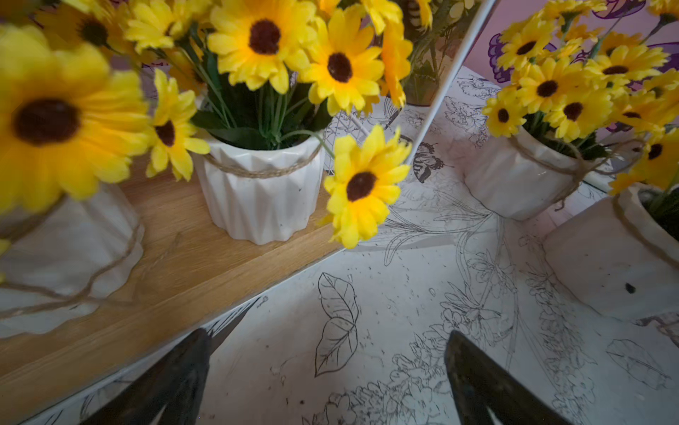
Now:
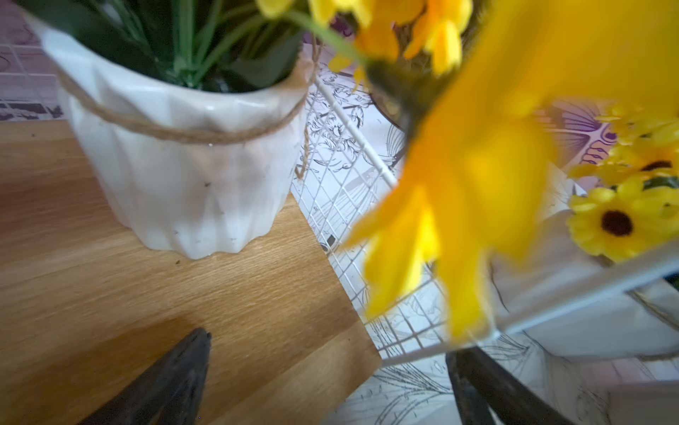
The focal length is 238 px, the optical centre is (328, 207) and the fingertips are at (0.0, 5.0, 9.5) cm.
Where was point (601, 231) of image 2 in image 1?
[499, 122]
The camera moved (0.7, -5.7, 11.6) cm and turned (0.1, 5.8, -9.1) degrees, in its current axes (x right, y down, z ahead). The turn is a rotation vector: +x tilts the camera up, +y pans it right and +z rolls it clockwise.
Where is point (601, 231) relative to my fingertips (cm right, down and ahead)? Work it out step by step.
Same point in image 1: (499, 122)
Lens distortion: small
Without the rotation = (499, 122) rotated by (-0.1, -5.8, 9.1) degrees = (475, 152)
Parallax in x = 475 − 601 = -126 px
Pixels from centre = 475 − 328 = 147 px
Depth = (focal length × move right − pixels from centre × move ahead) / parallax = (238 × 0.7 − 147 × 11.6) / (-126) = (166.6 − 1705.2) / (-126) = -1538.6 / (-126) = 12.2 cm
Right of the camera ≈ 14.1 cm
Down from the camera ≈ 1.1 cm
From the fingertips = (right, down, depth) − fingertips = (14.1, 1.1, 12.2) − (0.0, 5.0, 9.5) = (14.1, -3.9, 2.7) cm
Would closing now pinch that exact spot? no
